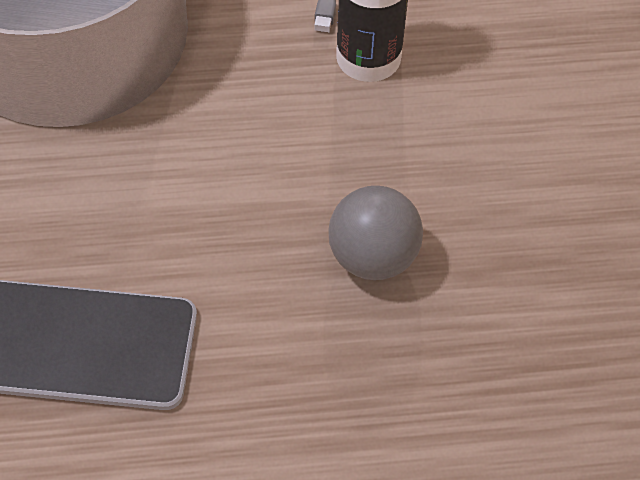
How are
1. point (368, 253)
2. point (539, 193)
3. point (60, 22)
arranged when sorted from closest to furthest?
1. point (368, 253)
2. point (539, 193)
3. point (60, 22)

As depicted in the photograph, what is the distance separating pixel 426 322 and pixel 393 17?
196 mm

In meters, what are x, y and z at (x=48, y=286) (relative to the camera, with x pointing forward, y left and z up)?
(0.740, 0.163, -0.028)

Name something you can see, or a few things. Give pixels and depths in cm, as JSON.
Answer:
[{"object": "ball", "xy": [375, 232], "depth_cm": 71.1}]

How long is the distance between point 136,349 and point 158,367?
1.8 cm

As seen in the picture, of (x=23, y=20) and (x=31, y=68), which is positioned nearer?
(x=31, y=68)

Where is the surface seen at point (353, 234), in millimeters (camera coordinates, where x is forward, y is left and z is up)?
(714, -19, 3)

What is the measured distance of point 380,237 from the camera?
0.71 meters

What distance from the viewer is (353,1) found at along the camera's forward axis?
772mm

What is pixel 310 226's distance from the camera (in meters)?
0.77

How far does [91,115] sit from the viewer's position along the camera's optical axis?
2.635ft

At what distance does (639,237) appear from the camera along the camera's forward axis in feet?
2.54

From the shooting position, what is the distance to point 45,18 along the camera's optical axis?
0.85 meters

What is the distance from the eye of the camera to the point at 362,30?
2.592 feet

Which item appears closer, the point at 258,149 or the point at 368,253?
the point at 368,253

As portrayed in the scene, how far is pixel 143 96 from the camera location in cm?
81.7

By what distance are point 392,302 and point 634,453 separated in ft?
0.54

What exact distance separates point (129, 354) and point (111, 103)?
0.584ft
